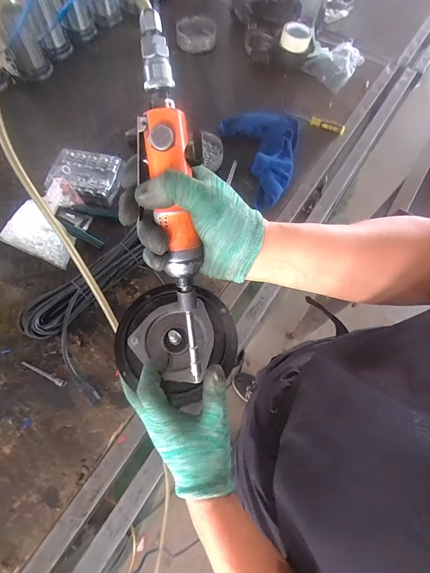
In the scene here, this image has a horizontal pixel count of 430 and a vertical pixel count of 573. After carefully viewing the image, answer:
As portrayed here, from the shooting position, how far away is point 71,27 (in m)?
1.017

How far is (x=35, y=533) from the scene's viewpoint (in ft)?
1.591

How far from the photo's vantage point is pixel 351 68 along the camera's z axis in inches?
40.34

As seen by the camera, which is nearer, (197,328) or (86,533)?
(197,328)

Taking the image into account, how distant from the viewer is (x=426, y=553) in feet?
0.509

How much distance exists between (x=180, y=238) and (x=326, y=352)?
0.207 m

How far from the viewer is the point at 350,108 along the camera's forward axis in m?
0.988

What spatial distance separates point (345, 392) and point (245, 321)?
374 millimetres

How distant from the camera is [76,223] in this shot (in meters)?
0.721

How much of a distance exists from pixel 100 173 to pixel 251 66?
2.191ft

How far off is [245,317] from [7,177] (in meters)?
0.720

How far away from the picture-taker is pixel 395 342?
27.5 cm

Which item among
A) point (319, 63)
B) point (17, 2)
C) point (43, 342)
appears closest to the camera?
point (43, 342)

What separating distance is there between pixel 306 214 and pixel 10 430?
5.576ft

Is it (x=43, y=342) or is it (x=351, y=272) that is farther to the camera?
(x=43, y=342)

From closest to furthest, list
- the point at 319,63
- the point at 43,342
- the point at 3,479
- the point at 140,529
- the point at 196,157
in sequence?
the point at 196,157
the point at 3,479
the point at 43,342
the point at 319,63
the point at 140,529

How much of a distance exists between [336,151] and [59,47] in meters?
0.951

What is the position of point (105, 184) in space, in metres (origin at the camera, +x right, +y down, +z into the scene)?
(-0.275, -0.257, 0.757)

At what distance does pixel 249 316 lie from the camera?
64.5 centimetres

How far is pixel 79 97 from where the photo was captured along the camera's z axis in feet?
3.003

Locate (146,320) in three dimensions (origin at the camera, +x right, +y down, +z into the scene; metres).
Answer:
(-0.081, 0.041, 0.357)

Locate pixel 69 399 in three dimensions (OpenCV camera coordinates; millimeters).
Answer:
(-273, 213, 566)

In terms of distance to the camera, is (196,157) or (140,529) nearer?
(196,157)
